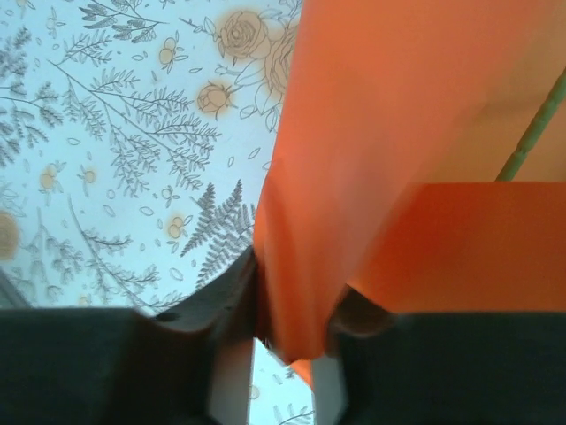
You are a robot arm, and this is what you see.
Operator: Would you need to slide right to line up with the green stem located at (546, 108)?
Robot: yes
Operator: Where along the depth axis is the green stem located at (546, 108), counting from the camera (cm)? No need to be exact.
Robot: Roughly 15 centimetres.
